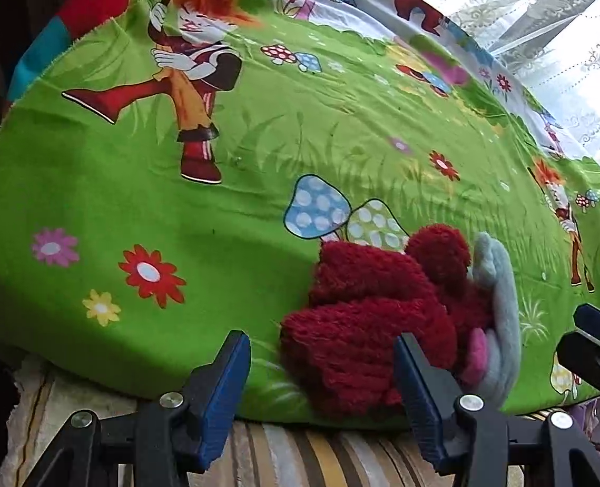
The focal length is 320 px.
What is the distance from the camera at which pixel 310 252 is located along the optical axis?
0.657 ft

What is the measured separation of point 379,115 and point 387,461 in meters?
0.29

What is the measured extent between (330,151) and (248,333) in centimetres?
15.3

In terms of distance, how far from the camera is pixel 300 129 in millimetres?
245

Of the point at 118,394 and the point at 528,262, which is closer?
the point at 118,394

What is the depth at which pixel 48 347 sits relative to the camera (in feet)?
0.38

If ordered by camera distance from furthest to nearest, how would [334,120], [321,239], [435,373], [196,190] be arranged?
[334,120] > [321,239] > [196,190] > [435,373]

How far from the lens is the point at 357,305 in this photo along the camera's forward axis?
6.27 inches

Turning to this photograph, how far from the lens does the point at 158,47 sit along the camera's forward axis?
223 millimetres

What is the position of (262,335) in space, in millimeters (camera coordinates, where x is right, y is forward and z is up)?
(-20, 164, -48)

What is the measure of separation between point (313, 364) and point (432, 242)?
99 mm

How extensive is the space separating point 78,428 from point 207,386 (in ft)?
0.13

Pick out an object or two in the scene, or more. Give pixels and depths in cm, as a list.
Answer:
- red knitted hat (366, 332): 15.1 cm

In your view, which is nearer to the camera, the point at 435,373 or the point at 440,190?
the point at 435,373

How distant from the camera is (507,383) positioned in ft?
0.46

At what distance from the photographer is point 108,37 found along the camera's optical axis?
16.3 centimetres

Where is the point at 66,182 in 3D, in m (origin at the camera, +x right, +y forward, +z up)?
(-0.115, 0.127, 0.030)

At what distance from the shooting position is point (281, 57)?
0.922 ft
